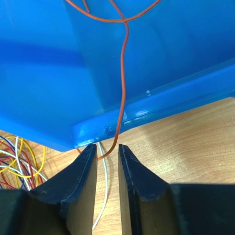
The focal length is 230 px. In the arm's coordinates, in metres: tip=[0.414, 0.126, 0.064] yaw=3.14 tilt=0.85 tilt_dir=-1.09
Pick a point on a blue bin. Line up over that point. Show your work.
Blue bin: at (17, 68)
Where the gripper would land: (133, 137)
Error right in the image ≈ -0.038 m
Error up in the image ≈ 0.053 m
Image right, in the arm's axes = (cos(yaw), sin(yaw)) = (cos(3.14), sin(3.14)) = (-1.000, 0.002)
Image up, in the arm's axes = (-sin(yaw), cos(yaw)) = (-0.002, -1.000)
Move = error right * image right + error up * image up = -0.038 * (-1.000, 0.002) + 0.053 * (-0.002, -1.000) = (0.038, -0.053) m
New position = tip + move = (0.414, 0.126) + (0.038, -0.053) = (0.452, 0.073) m
Distance to move = sqrt(0.038^2 + (-0.053)^2) = 0.065 m
Lined up to begin with (within 0.02 m)? 0.065 >= 0.02, so no
